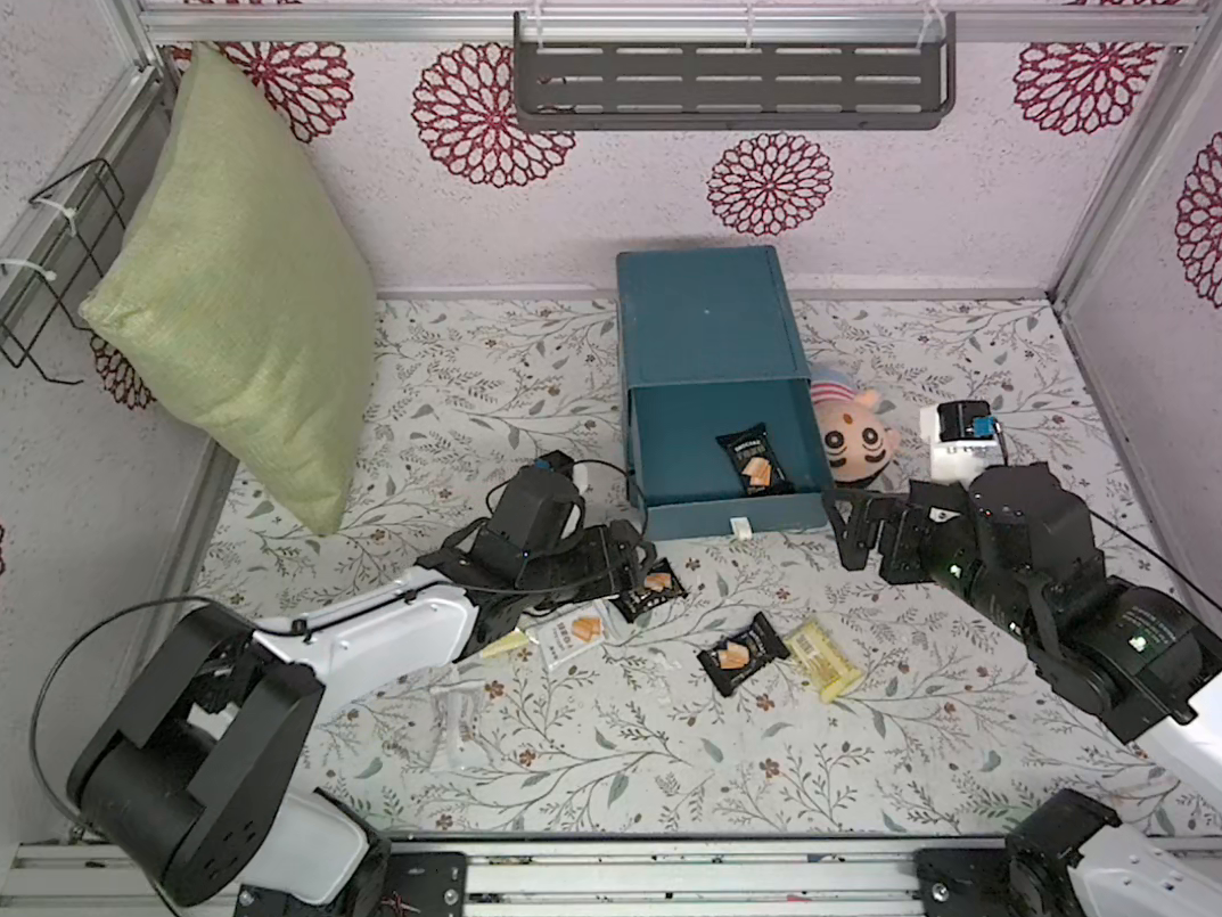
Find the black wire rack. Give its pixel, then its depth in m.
(38, 305), 0.770 m
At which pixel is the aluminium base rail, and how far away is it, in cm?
(822, 895), 77.2 cm
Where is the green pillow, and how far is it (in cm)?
(265, 345), 85.8 cm
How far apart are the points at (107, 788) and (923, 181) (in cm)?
109.5
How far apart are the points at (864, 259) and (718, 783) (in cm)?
76.4
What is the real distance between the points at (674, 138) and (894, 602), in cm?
63.0
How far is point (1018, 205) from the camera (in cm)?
117.4
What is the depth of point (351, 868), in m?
0.64
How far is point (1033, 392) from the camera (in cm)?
113.7
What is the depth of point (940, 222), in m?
1.20
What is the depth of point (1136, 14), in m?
0.97
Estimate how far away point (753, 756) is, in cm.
83.9
